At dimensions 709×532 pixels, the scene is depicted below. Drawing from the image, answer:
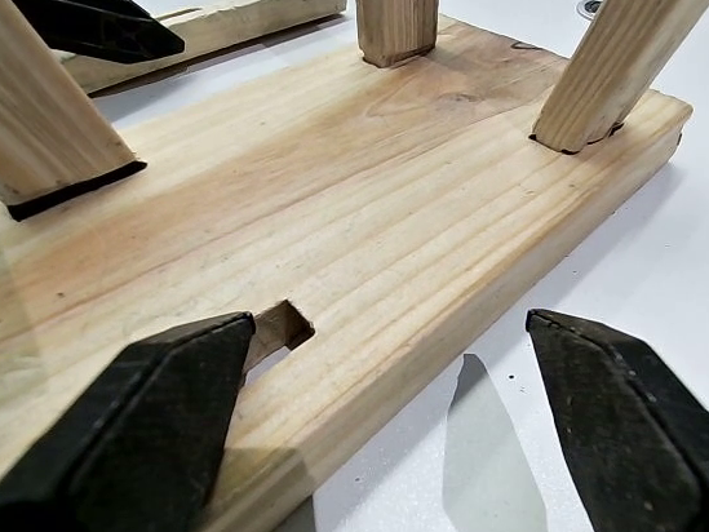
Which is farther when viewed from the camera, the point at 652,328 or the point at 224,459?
the point at 652,328

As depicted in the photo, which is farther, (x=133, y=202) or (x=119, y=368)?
(x=133, y=202)

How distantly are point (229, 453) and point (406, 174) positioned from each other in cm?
11.1

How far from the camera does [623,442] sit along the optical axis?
5.9 cm

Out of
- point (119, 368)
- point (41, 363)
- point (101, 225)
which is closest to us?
point (119, 368)

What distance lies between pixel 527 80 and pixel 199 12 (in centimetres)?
21.0

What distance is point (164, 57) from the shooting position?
0.794 feet

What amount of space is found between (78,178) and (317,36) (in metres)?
0.209

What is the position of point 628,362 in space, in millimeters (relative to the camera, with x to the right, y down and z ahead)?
(46, 16, 63)

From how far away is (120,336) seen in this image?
11.0 cm

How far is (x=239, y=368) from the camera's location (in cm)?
8.9

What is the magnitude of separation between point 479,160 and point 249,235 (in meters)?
0.091

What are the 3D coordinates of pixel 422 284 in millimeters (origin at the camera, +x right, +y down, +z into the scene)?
(20, 5, 112)

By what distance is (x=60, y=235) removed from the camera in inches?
5.55

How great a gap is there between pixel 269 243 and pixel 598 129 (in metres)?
0.129

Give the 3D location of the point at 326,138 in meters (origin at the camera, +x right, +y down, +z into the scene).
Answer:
(-0.012, -0.053, 0.171)

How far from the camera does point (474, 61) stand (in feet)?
0.691

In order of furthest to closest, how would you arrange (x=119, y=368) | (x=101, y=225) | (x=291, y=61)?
(x=291, y=61), (x=101, y=225), (x=119, y=368)

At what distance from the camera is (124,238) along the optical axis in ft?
0.451

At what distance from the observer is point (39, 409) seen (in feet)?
0.313

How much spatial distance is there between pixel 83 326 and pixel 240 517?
0.072 metres

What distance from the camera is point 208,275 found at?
0.403 ft

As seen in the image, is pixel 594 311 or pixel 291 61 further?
pixel 291 61
